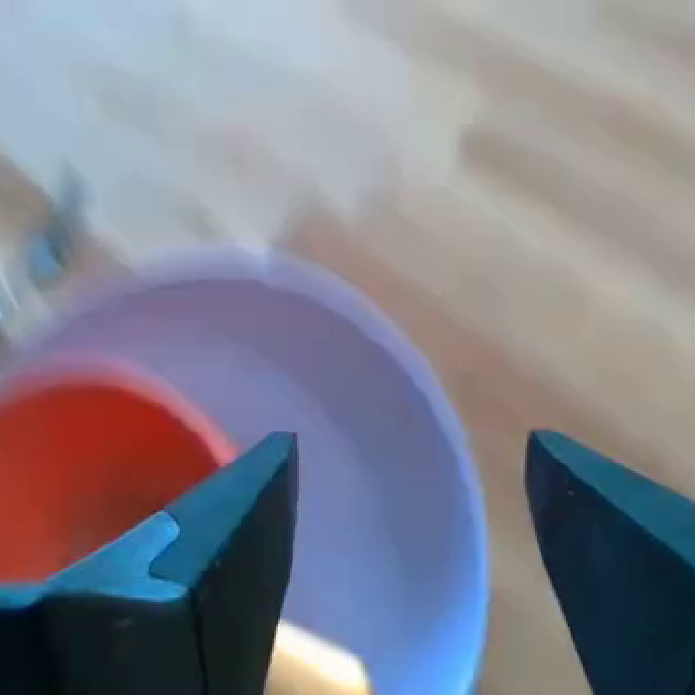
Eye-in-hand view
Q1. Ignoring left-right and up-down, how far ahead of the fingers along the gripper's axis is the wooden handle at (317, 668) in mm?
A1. Approx. 94 millimetres.

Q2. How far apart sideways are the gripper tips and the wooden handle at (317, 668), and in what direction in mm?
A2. Left by 27 millimetres.

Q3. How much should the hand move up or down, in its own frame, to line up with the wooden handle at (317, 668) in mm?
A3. Down by 152 millimetres.

